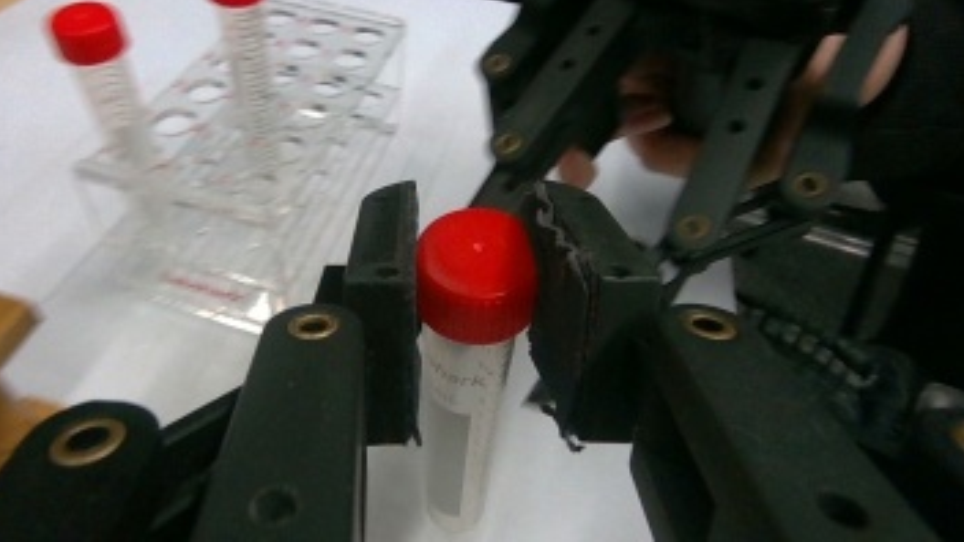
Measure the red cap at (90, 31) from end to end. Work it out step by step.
Real size ≈ 1.8 cm
Edges: (59, 42), (118, 22)
Size in pixels = √((118 − 59)² + (42 − 22)²) = 62 px
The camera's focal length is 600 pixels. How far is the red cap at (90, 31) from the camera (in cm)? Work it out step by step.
Distance = focal length × real size / size in pixels = 600 × 1.8 / 62 = 17.4 cm
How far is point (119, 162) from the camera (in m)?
0.215
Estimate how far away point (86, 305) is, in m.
0.258
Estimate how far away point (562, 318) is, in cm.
7.9
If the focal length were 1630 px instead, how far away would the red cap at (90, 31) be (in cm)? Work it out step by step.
Distance = focal length × real size / size in pixels = 1630 × 1.8 / 62 = 47.3 cm
